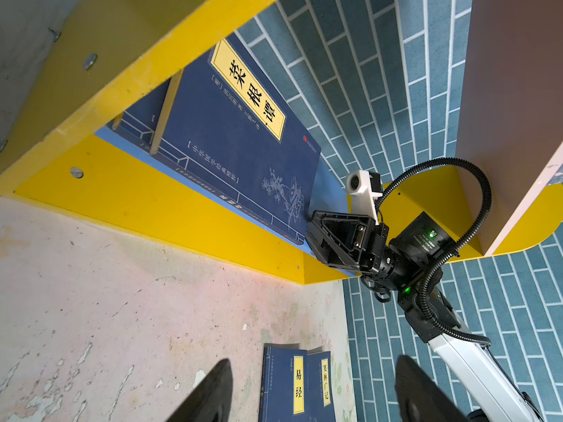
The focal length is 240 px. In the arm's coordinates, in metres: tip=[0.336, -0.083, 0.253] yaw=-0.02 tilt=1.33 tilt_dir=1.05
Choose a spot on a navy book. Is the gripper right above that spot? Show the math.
Navy book: at (236, 142)
Where the gripper would land: (31, 380)
Offset right in the picture: about 0.000 m
Offset up in the picture: about 0.164 m
Picture right, in the arm's axes = (cos(yaw), sin(yaw)) = (cos(-0.02), sin(-0.02)) = (1.000, -0.020)
Picture up, in the arm's axes = (-sin(yaw), cos(yaw)) = (0.020, 1.000)
Move = offset right * picture right + offset up * picture up = 0.000 * (1.000, -0.020) + 0.164 * (0.020, 1.000) = (0.003, 0.164) m
Target = tip + move = (0.336, -0.083) + (0.003, 0.164) = (0.339, 0.081) m
Distance to move = sqrt(0.003^2 + 0.164^2) = 0.164 m
Lined up (within 0.02 m)? 0.164 >= 0.02, so no
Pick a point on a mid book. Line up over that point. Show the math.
Mid book: at (295, 372)
Where the gripper would land: (31, 380)
Offset right in the picture: about 0.381 m
Offset up in the picture: about 0.019 m
Picture right, in the arm's axes = (cos(yaw), sin(yaw)) = (cos(-0.02), sin(-0.02)) = (1.000, -0.020)
Picture up, in the arm's axes = (-sin(yaw), cos(yaw)) = (0.020, 1.000)
Move = offset right * picture right + offset up * picture up = 0.381 * (1.000, -0.020) + 0.019 * (0.020, 1.000) = (0.381, 0.011) m
Target = tip + move = (0.336, -0.083) + (0.381, 0.011) = (0.717, -0.072) m
Distance to move = sqrt(0.381^2 + 0.011^2) = 0.381 m
Lined up before the move (within 0.02 m)? 0.381 >= 0.02, so no
